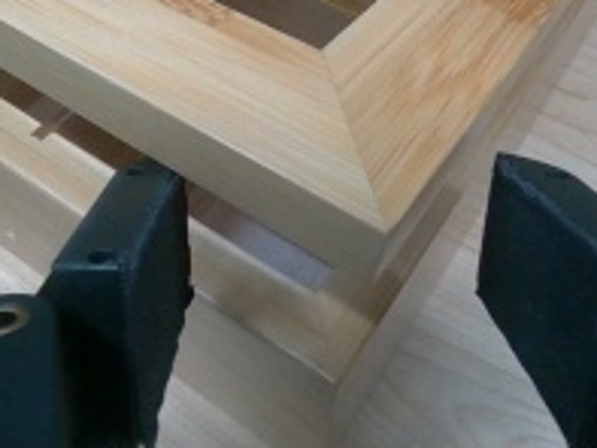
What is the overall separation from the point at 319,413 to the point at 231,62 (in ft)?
0.19

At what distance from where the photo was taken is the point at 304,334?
96mm

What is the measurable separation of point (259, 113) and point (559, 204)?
4.0 cm

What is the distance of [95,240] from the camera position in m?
0.07

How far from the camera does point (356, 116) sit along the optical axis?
0.09 meters

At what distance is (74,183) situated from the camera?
120 millimetres

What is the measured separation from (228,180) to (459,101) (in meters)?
0.03

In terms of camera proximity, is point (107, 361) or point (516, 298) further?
point (516, 298)

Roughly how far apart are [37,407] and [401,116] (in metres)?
0.06

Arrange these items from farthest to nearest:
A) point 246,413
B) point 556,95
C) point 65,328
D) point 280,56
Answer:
point 556,95, point 246,413, point 280,56, point 65,328

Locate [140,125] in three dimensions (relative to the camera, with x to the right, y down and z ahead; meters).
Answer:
(-0.022, -0.014, 0.090)

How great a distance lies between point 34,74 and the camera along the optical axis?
0.326ft

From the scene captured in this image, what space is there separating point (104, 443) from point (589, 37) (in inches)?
9.86

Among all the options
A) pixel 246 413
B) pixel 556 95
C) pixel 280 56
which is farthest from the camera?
pixel 556 95

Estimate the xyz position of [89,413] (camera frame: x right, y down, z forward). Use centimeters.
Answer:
(-2.3, 2.1, 7.4)

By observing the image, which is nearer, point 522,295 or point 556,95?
point 522,295

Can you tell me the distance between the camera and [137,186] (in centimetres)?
8.9

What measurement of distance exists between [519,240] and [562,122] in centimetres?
16.4

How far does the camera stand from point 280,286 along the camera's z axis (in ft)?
0.32

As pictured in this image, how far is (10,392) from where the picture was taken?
5.7 cm

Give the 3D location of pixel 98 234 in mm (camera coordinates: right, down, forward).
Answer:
(-23, 1, 76)

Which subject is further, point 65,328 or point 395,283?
point 395,283

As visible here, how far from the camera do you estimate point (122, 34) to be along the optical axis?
0.09 meters
